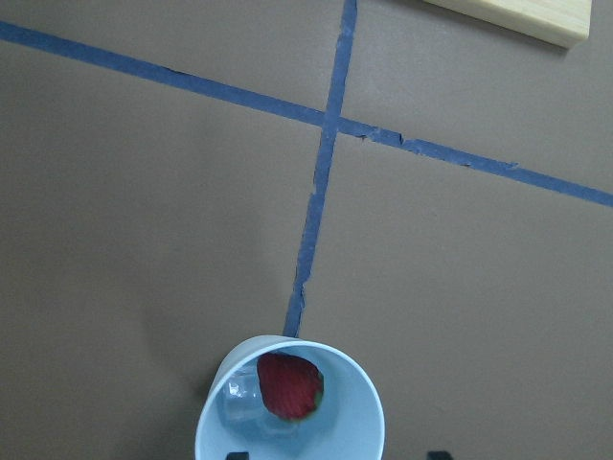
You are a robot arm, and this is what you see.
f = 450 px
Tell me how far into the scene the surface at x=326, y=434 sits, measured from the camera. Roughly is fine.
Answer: about 23 cm
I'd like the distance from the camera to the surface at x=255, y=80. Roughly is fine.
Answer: about 27 cm
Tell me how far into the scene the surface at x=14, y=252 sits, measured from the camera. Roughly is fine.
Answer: about 23 cm
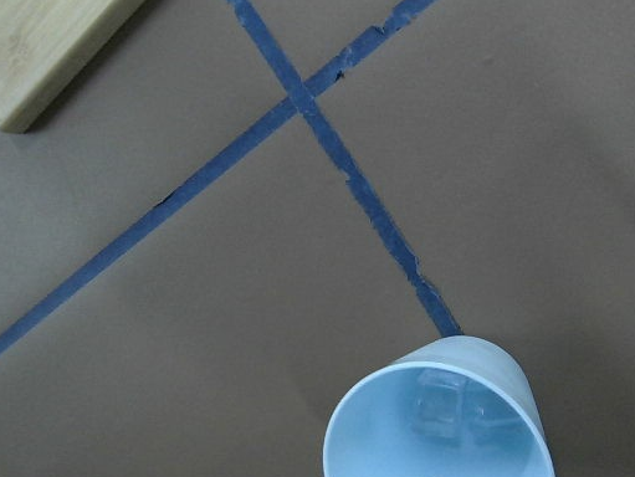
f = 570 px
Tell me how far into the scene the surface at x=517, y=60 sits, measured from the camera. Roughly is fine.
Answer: about 24 cm
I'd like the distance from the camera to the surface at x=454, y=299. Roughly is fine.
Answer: about 26 cm
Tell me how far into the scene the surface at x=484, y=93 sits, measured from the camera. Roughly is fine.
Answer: about 25 cm
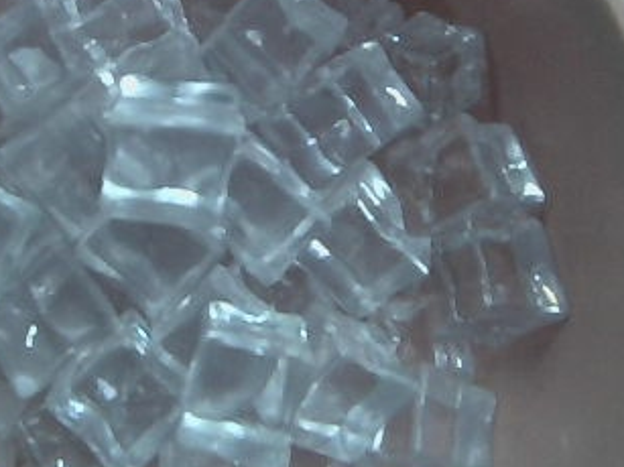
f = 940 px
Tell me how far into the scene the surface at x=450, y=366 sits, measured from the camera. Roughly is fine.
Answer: about 22 cm
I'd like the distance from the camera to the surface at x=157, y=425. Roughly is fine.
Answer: about 21 cm
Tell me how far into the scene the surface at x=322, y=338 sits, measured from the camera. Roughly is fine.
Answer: about 20 cm
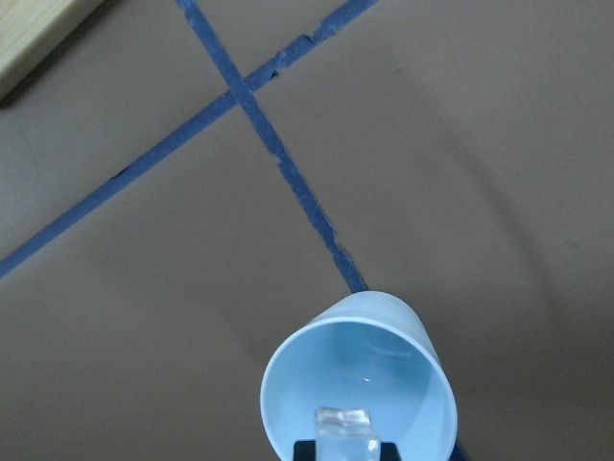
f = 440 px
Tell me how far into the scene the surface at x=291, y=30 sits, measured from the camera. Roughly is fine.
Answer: about 24 cm
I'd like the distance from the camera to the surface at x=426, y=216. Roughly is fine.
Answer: about 24 cm
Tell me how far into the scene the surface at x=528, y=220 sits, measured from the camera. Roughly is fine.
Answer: about 23 cm
